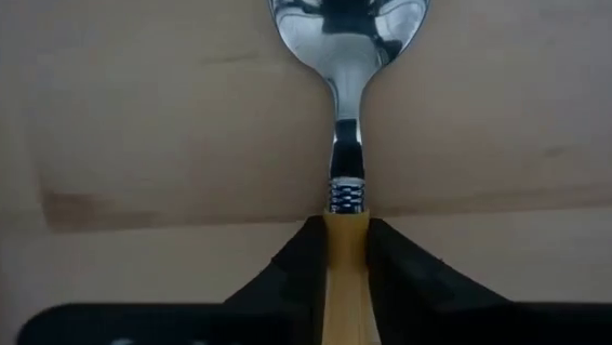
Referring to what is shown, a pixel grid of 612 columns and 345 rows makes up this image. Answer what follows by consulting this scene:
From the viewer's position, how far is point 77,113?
109mm

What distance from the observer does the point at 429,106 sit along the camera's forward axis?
0.337 ft

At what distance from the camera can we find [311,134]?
107 millimetres

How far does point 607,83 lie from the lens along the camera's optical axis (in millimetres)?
98

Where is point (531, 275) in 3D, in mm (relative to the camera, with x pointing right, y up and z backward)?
(78, -36, -118)

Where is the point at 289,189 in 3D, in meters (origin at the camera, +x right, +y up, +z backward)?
(-0.005, -0.006, -0.113)

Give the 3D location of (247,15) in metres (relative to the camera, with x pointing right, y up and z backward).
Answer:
(-0.016, 0.044, -0.098)

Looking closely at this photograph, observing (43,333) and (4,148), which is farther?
(4,148)

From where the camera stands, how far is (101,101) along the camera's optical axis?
0.352 feet

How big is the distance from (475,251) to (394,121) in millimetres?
53

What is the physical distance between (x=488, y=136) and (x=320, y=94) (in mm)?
53

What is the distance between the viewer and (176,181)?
11.4 centimetres

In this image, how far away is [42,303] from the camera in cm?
13.1

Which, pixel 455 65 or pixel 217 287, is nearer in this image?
pixel 455 65

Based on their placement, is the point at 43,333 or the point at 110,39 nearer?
the point at 43,333

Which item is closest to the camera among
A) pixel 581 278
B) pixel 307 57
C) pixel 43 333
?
pixel 43 333

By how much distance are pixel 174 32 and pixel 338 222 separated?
0.071 meters

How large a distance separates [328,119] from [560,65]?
0.224ft

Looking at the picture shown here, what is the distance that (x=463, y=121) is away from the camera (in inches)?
4.08

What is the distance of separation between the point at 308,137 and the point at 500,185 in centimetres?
6.3

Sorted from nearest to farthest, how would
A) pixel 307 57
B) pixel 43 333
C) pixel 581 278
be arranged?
pixel 43 333
pixel 307 57
pixel 581 278

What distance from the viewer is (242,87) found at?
0.341 ft
